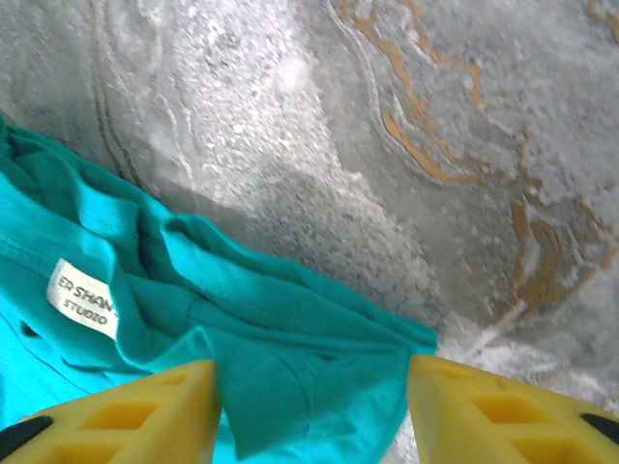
gripper right or left of the label at <82, 299>?
[A] left
[B] right
=> [B]
The cloth at <312, 358> needs to end up where the label at <82, 299> is; how far left/right, up/down and forward/back should it go by the camera's axes?
[A] 8 cm left, 1 cm up, 3 cm forward
[B] 8 cm right, 1 cm up, 3 cm forward
=> [A]
